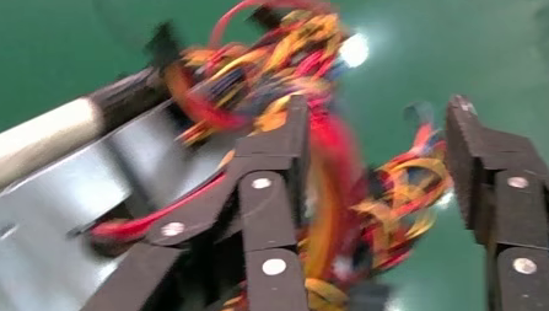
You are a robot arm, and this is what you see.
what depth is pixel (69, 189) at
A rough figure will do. Somewhere near 0.21 m.
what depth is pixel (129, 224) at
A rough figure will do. Somewhere near 0.22 m.
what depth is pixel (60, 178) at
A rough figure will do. Somewhere near 0.21 m.
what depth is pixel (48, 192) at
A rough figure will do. Somewhere near 0.20 m.
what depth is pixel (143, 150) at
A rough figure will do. Somewhere near 0.23 m.
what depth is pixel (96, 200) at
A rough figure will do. Somewhere near 0.21 m.
